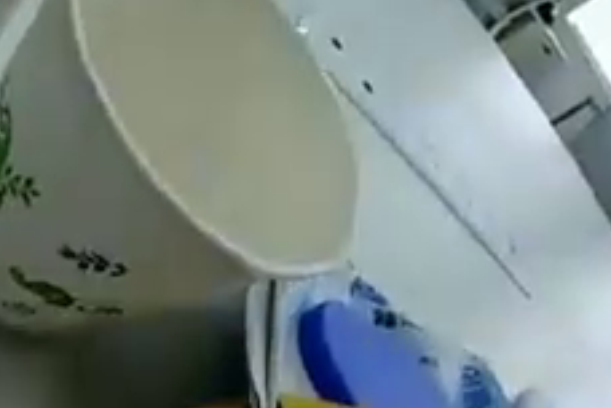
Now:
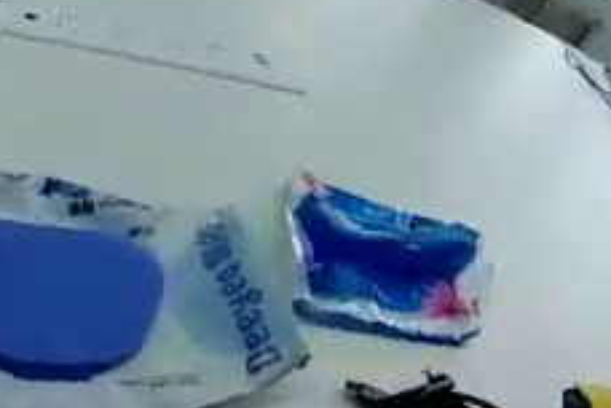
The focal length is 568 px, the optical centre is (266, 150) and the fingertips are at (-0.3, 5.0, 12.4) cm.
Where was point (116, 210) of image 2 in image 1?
[409, 331]
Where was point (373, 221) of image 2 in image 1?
out of view
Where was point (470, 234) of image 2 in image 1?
out of view
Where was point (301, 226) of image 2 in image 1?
out of view
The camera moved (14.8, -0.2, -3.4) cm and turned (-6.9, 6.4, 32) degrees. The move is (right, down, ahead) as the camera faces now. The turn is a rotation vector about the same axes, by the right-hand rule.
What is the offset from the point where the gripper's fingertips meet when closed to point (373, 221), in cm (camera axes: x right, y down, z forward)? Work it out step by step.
Same point in image 1: out of view, so can't triangulate
Depth ≈ 35.6 cm
Right of the camera ≈ 6.9 cm
Down from the camera ≈ 4.5 cm
From the fingertips = (right, down, depth) - fingertips = (6.9, 4.5, 35.6) - (-0.3, 5.0, 12.4) = (7.2, -0.5, 23.2) cm
If I closed now, would that point be between the fingertips? no
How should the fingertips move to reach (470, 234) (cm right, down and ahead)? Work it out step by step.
Same point in image 1: out of view, so can't triangulate
Depth ≈ 34.2 cm
Right of the camera ≈ 13.0 cm
Down from the camera ≈ 5.4 cm
From the fingertips = (right, down, depth) - fingertips = (13.0, 5.4, 34.2) - (-0.3, 5.0, 12.4) = (13.3, 0.4, 21.8) cm
If I closed now, would that point be between the fingertips? no
